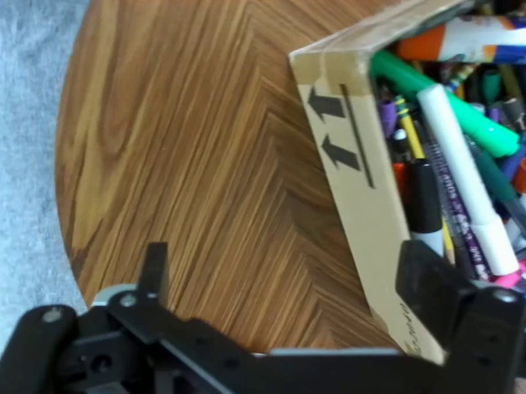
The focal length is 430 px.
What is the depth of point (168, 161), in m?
0.31
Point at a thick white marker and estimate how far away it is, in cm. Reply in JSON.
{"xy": [467, 180], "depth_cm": 27.5}
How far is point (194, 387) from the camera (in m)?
0.09
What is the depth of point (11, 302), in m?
0.86
